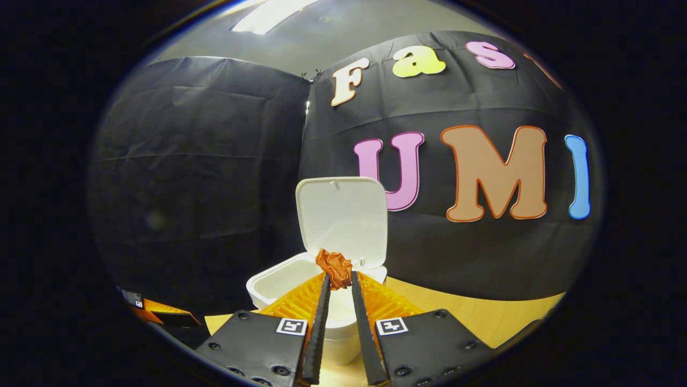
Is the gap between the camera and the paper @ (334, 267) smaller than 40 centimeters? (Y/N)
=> Y
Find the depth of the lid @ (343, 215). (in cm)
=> 33.4 centimeters
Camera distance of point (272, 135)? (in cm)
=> 87.4 centimeters
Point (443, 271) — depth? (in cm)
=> 50.2 centimeters
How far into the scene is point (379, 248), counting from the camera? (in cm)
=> 31.4 centimeters
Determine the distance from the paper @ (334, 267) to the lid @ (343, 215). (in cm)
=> 18.7 centimeters
